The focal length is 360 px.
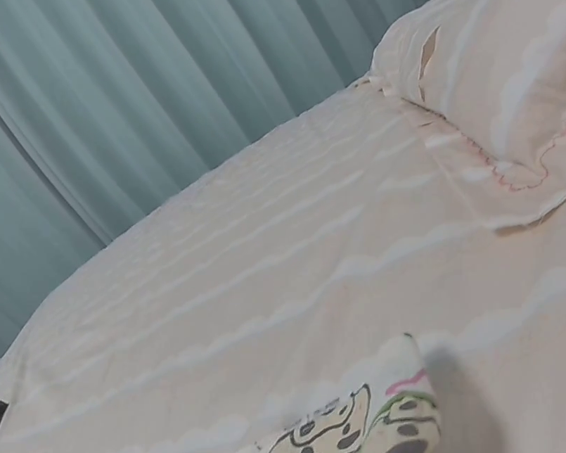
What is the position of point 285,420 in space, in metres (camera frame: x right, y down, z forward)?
(-0.001, 0.088, 0.152)

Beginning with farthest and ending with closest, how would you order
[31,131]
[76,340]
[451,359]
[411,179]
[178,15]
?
[31,131]
[178,15]
[76,340]
[411,179]
[451,359]

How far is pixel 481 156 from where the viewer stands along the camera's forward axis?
0.23 m

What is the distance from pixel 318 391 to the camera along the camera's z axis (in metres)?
0.15

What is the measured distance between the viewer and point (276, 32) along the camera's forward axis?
4.015ft

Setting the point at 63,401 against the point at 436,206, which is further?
the point at 63,401

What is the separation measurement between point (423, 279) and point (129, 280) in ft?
1.82

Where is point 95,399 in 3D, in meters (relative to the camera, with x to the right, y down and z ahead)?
(-0.185, 0.156, 0.310)

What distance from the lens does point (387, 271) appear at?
0.643ft

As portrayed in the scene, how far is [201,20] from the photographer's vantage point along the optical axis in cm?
122.5

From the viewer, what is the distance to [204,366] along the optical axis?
0.769 ft

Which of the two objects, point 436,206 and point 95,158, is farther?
point 95,158

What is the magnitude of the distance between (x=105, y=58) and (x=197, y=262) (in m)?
1.25

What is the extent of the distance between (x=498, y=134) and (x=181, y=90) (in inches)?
52.12

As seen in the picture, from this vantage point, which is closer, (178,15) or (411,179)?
(411,179)

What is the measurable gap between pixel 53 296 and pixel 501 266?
156.2cm

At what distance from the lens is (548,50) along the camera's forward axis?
0.17 metres

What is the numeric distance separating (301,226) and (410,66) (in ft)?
0.75

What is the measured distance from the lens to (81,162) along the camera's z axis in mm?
1499

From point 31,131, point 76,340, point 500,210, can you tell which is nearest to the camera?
point 500,210

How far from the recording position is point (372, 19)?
3.981 ft

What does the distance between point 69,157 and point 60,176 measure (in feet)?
0.37

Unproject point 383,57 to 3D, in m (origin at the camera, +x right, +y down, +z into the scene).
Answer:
(0.164, -0.297, 0.594)
